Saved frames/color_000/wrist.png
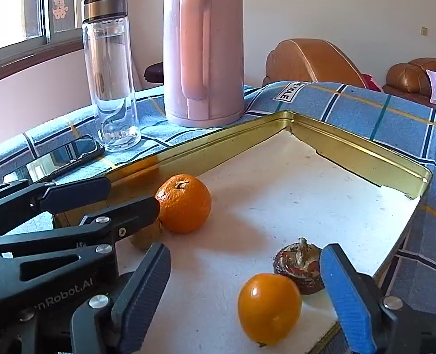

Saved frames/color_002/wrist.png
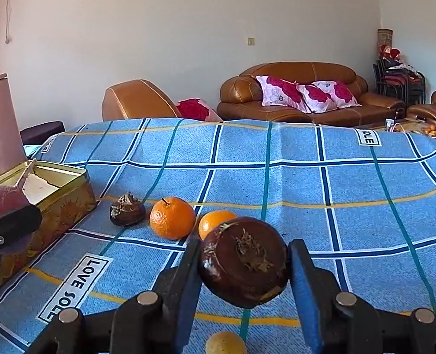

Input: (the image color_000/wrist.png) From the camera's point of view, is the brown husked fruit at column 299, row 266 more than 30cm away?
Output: no
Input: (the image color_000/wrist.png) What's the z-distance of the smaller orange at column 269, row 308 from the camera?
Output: 12.4cm
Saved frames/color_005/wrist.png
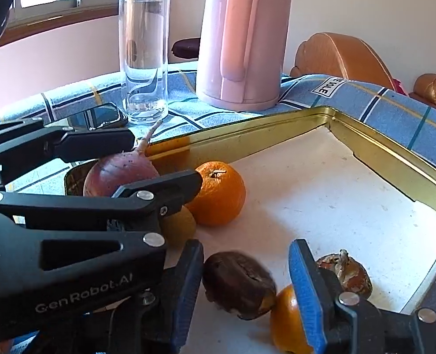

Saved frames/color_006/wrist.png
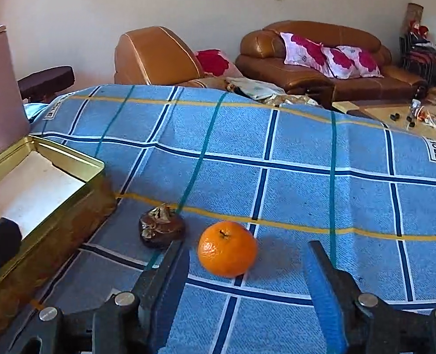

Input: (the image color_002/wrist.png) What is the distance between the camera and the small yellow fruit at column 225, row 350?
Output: 13.7cm
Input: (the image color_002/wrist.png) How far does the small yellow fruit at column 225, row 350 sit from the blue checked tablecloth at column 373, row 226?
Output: 19.9cm
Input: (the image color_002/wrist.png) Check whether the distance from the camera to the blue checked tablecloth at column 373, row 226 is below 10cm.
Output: no
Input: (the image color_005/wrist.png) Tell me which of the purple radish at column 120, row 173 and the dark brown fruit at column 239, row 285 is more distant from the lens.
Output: the purple radish
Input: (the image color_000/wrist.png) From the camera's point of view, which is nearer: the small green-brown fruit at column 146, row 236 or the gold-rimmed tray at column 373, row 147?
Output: the small green-brown fruit
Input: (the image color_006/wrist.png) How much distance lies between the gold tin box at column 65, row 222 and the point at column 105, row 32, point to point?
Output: 237.6cm
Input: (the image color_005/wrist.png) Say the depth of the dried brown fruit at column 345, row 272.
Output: 13.7cm
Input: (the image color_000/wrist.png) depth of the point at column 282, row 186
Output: 26.4cm
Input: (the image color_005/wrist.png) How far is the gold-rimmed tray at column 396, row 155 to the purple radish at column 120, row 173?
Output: 25.2cm
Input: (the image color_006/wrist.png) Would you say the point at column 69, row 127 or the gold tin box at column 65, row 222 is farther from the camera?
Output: the point at column 69, row 127
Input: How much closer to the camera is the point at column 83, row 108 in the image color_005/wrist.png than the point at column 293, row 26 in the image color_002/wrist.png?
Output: 244.1cm
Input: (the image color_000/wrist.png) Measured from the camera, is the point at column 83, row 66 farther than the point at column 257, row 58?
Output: no
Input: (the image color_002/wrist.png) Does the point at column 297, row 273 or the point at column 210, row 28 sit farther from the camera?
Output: the point at column 210, row 28
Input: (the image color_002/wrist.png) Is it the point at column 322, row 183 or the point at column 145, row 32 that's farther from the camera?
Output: the point at column 145, row 32
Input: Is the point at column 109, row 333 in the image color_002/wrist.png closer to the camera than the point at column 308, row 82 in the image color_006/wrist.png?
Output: yes
